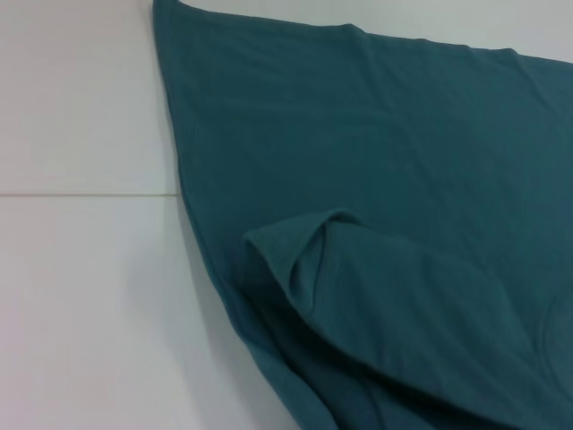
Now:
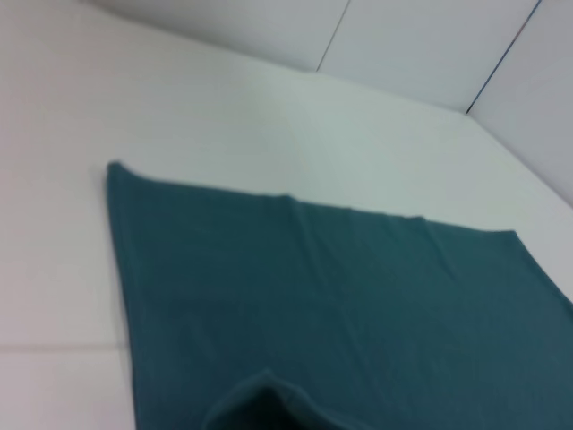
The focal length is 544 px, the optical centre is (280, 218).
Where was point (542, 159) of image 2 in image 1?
out of view
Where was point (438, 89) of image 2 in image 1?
out of view
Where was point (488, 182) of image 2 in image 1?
out of view
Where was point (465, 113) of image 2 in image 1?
out of view
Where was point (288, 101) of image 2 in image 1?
out of view
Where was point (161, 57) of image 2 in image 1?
out of view
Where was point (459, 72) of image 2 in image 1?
out of view
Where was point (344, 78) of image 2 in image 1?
out of view
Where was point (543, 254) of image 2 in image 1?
out of view
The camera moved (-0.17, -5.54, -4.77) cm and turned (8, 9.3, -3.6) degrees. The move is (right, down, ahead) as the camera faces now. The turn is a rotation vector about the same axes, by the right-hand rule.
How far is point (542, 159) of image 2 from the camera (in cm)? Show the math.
Same point in image 1: out of view, so can't triangulate
Depth ≈ 100.0 cm
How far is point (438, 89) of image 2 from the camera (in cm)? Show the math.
Same point in image 1: out of view, so can't triangulate
Depth ≈ 106.9 cm
